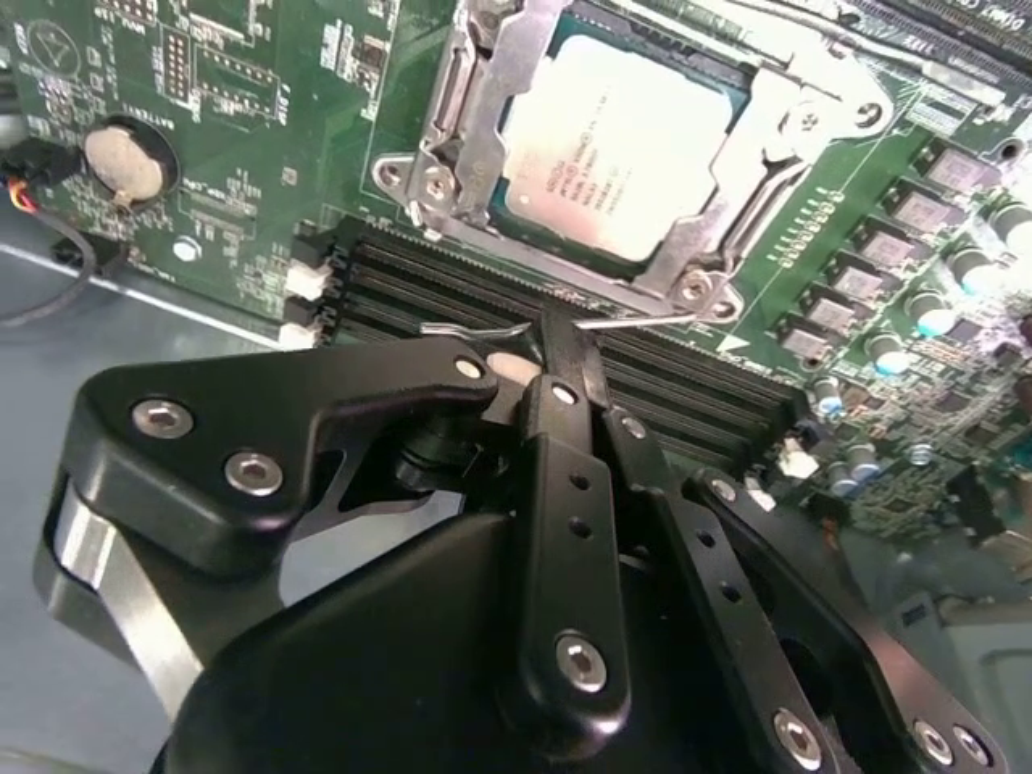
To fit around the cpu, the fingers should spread 4.9 cm.
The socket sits 14.4 cm from the camera.
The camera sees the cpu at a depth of 14.2 cm.
